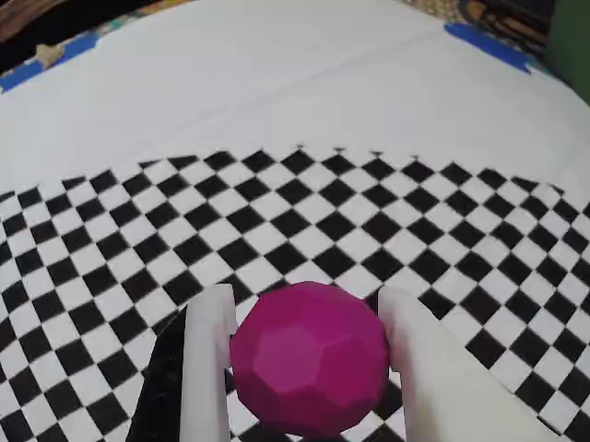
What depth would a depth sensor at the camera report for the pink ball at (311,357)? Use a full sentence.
Relative to the camera, the pink ball at (311,357) sits at a depth of 3.8 in.
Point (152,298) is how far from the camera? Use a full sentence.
Point (152,298) lies at roughly 10.6 in from the camera.
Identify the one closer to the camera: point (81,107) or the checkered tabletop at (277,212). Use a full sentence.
Measured from the camera, the closer of point (81,107) and the checkered tabletop at (277,212) is the checkered tabletop at (277,212).
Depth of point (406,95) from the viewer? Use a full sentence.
The distance between the lens and point (406,95) is 16.5 in.
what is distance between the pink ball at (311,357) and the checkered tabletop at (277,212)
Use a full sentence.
Taking depth into account, the pink ball at (311,357) and the checkered tabletop at (277,212) are 8.9 in apart.
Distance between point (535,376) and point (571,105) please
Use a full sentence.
From point (535,376) to point (571,105) it is 11.9 in.
